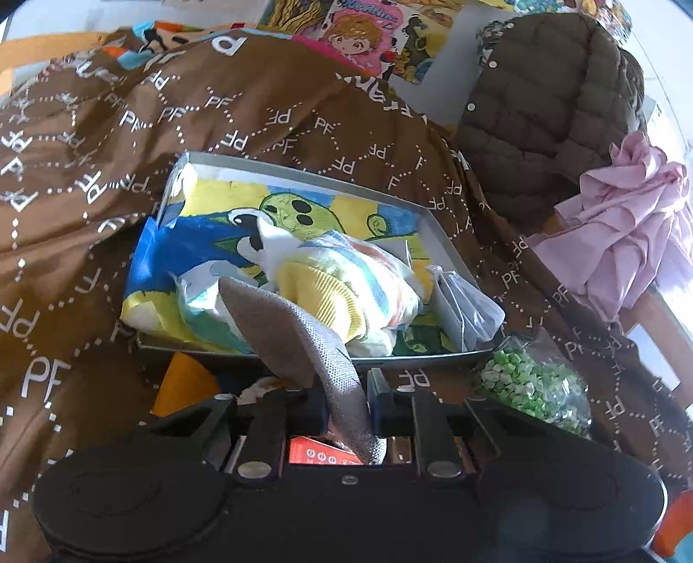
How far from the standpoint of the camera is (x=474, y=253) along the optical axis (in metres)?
0.508

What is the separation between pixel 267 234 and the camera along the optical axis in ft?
0.842

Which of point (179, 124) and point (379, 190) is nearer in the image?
point (179, 124)

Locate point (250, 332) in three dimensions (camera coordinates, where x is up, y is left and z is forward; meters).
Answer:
(-0.015, 0.046, 0.143)

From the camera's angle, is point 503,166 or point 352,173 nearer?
point 352,173

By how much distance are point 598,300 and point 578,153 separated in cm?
32.7

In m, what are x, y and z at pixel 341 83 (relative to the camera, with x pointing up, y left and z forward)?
(0.369, 0.016, 0.466)

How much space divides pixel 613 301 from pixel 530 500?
512 mm

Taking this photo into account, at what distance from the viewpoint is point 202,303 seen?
0.190 m

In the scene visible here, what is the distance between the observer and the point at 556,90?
0.520 metres

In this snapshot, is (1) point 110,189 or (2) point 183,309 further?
(1) point 110,189

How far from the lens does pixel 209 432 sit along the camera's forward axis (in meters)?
0.071

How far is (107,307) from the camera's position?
0.177 metres

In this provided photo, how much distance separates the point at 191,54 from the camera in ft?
1.128

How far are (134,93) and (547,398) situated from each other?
0.569 metres

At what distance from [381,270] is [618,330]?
442 mm

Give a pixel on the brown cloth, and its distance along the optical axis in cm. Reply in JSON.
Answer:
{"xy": [282, 126], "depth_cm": 40.0}

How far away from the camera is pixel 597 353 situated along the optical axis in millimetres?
352
